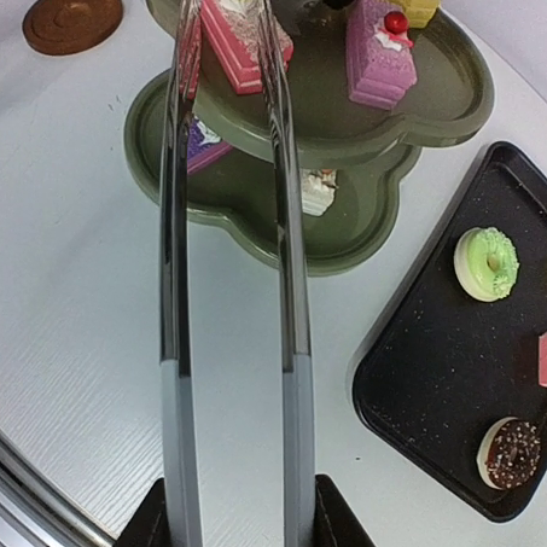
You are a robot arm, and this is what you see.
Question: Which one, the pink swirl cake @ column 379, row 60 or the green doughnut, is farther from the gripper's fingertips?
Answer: the green doughnut

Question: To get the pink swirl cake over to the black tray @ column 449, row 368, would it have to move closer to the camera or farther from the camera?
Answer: farther

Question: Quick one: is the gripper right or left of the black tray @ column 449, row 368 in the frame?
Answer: left

